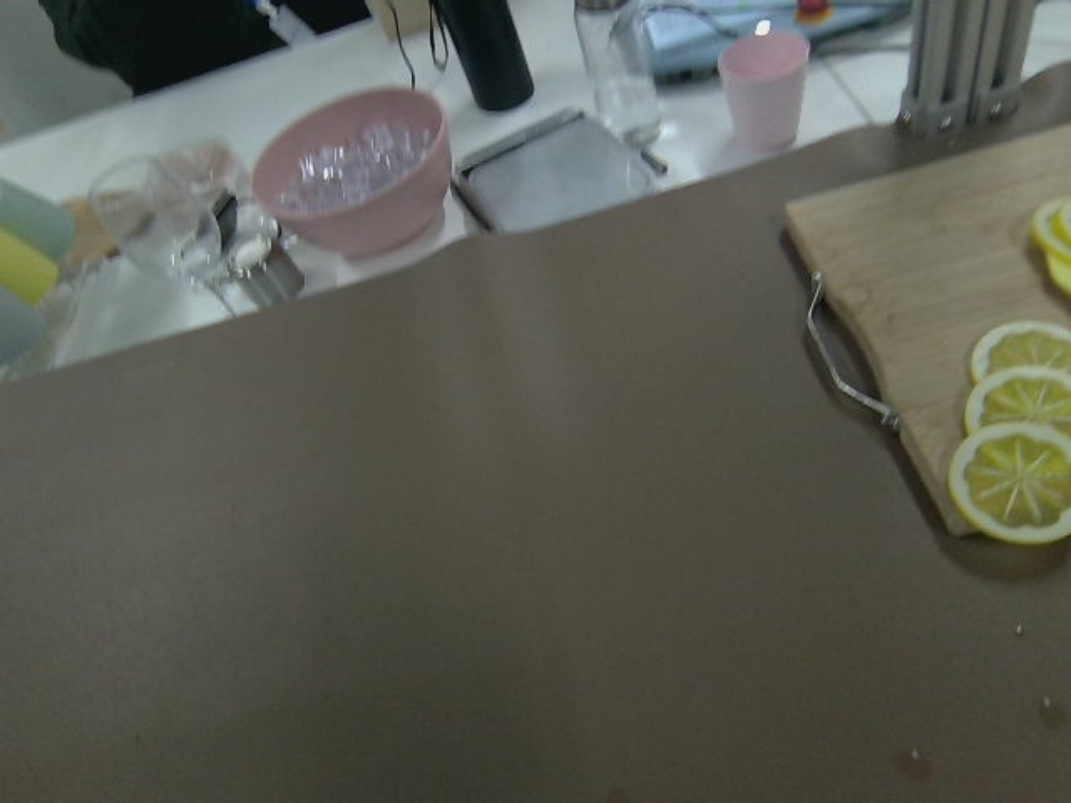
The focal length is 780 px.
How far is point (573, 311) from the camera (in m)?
0.513
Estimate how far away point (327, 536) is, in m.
0.462
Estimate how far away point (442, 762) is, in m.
0.368
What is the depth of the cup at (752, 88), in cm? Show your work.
Real span ≈ 6.6 cm
Opposite edges: (723, 84), (801, 95)
Apparent span = √((801 - 723)² + (95 - 84)²) = 79 px
Depth = focal length × real span / apparent span = 780 × 6.6 / 79 = 65.2 cm
